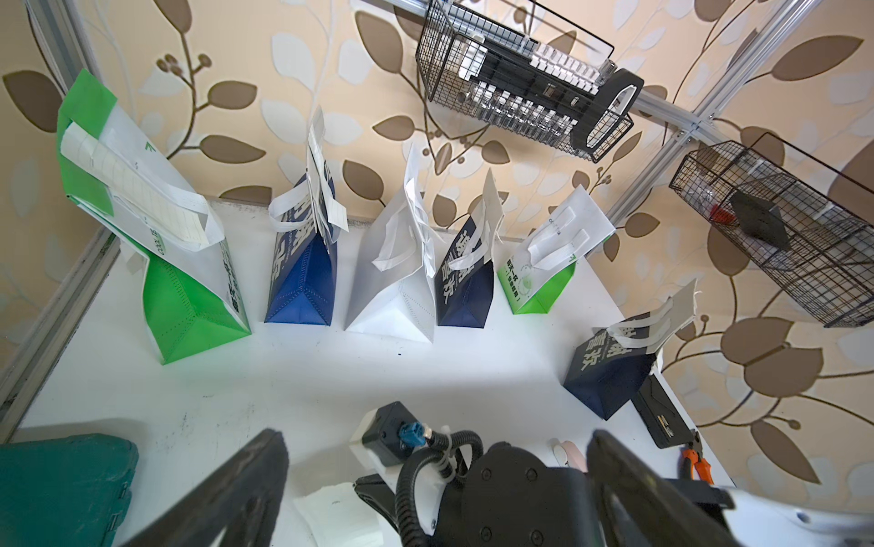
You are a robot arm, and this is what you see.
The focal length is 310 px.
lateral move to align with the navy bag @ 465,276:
5.3 centimetres to the right.
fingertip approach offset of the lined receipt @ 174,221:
28.5 centimetres.
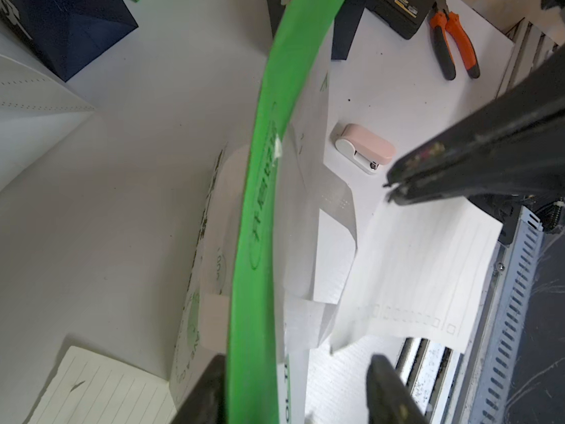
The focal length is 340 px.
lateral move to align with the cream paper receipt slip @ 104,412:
15.8 centimetres to the left.
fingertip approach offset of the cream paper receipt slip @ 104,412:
10.3 centimetres.
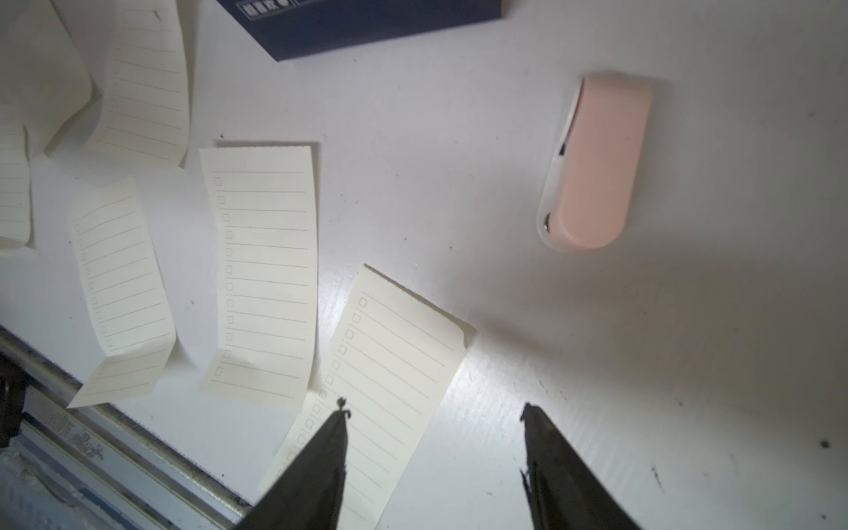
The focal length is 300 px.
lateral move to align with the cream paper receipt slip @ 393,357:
2.2 centimetres to the left.
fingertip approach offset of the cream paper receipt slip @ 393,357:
6.3 centimetres.
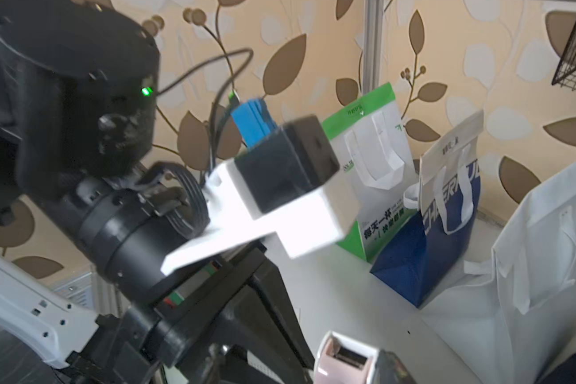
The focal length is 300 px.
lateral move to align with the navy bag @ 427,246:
20.0 centimetres to the right.
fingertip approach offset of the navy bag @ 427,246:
32.0 centimetres.
